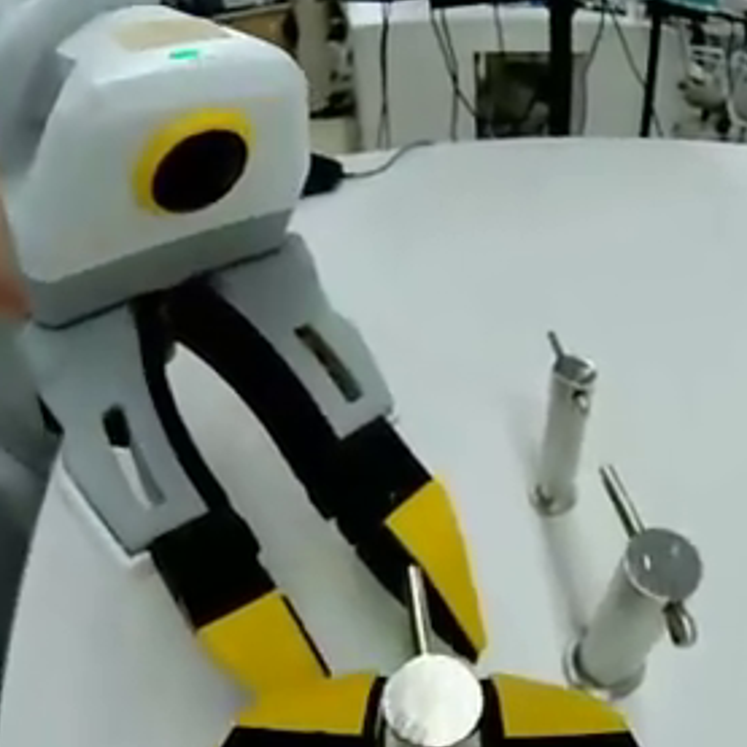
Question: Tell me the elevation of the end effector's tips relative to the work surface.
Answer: I'd estimate 3.9cm.

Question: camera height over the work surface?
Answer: It's 17.2cm up.

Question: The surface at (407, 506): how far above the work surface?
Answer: It's 5.5cm up.

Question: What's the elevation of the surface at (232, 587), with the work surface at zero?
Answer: Its height is 6.6cm.

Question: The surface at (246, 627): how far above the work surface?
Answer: Its height is 6.2cm.

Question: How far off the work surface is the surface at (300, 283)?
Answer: It's 9.0cm up.

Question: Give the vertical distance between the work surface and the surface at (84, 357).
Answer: It's 10.2cm up.

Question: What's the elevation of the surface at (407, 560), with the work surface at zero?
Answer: Its height is 4.8cm.

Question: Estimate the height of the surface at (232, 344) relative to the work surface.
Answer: It's 8.2cm up.

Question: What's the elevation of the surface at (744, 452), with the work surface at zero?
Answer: Its height is 0.0cm.

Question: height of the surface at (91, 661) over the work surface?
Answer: It's 0.0cm up.

